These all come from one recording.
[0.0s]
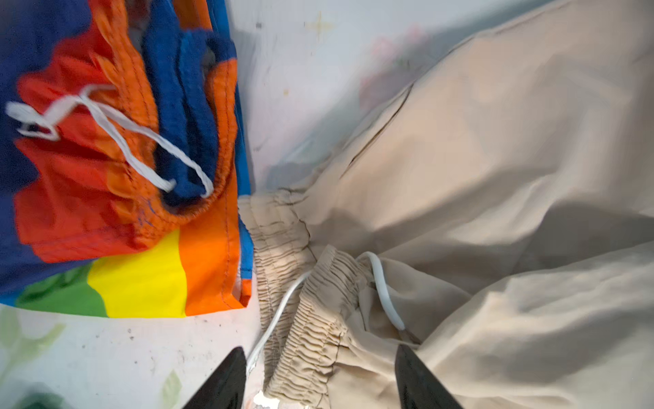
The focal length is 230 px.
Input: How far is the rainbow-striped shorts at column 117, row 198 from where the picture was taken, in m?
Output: I'd say 0.167 m.
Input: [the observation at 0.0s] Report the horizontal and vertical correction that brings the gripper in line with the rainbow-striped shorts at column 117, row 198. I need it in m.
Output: Shift 0.145 m to the left and 0.027 m up.
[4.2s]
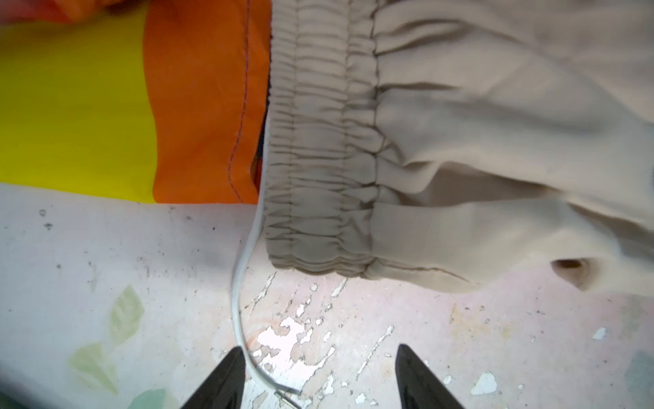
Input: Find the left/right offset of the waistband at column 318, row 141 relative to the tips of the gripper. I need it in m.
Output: I'd say 0.001 m to the right.
